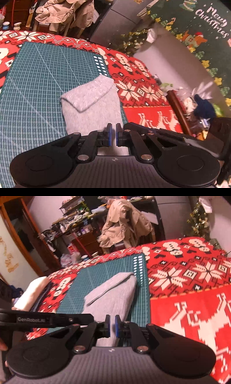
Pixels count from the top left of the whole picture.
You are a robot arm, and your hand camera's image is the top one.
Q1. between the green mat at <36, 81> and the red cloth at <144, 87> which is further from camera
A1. The red cloth

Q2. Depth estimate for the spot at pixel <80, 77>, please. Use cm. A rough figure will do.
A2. Approximately 27 cm

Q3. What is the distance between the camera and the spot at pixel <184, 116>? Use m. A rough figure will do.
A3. Approximately 0.59 m

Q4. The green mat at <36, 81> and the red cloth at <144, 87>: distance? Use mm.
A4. Approximately 386 mm

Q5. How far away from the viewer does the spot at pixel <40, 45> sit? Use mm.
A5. Approximately 239 mm

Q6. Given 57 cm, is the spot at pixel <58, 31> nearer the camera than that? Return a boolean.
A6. False

